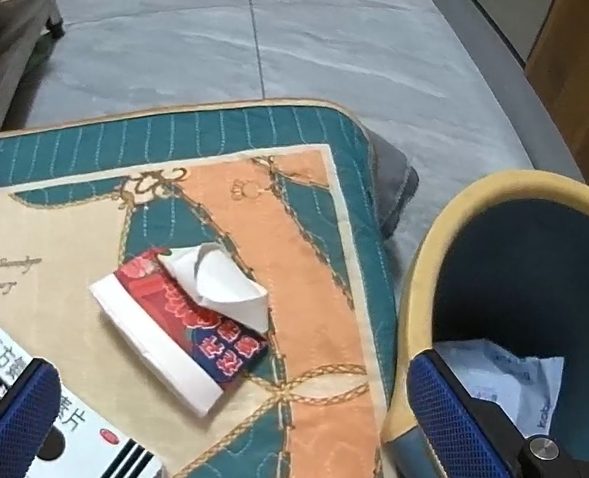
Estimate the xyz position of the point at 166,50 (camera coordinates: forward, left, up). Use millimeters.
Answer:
(724, 229, 351)

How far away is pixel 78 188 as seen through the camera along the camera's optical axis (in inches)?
11.08

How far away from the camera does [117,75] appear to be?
68.4cm

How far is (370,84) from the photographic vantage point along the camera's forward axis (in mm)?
711

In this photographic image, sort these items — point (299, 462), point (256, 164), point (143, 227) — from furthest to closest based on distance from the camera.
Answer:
point (256, 164) > point (143, 227) > point (299, 462)

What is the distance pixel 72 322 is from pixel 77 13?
87.1 centimetres

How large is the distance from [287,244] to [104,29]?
0.764 m

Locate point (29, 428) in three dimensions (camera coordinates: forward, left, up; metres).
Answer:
(0.078, 0.059, -0.044)

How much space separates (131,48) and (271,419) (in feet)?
2.446

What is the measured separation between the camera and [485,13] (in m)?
0.703

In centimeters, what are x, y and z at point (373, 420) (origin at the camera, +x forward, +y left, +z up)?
(21.7, -4.5, -9.7)

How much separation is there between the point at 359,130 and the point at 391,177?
65 mm

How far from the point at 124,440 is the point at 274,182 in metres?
0.187

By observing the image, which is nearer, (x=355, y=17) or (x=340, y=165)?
(x=340, y=165)

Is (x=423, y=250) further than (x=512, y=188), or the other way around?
(x=512, y=188)

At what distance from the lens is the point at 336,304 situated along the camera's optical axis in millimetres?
251

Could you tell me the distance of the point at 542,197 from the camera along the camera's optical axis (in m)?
0.283

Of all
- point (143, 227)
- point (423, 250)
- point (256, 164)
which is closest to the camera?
point (423, 250)

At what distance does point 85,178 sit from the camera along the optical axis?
28.5 centimetres

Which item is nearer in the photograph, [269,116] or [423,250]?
[423,250]

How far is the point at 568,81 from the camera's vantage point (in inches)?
20.38

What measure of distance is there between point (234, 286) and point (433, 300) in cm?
10.8

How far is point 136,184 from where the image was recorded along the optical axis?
286 mm
